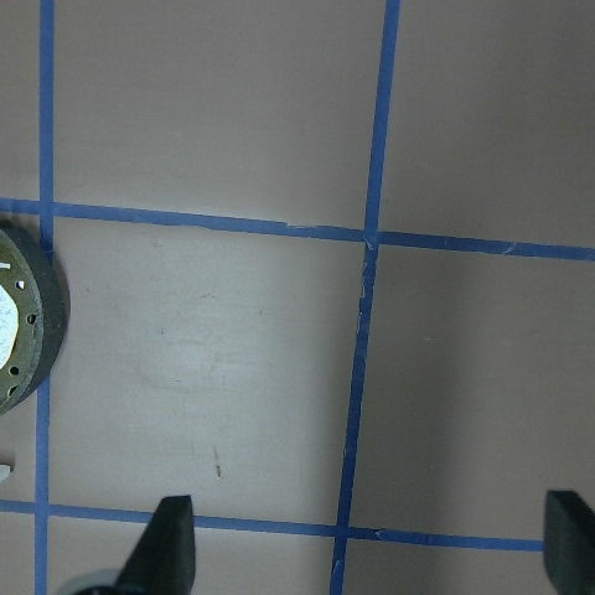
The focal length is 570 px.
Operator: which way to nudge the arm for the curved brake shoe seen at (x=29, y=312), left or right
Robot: left
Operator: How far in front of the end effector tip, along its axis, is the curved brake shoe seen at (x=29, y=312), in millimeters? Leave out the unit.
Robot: 255
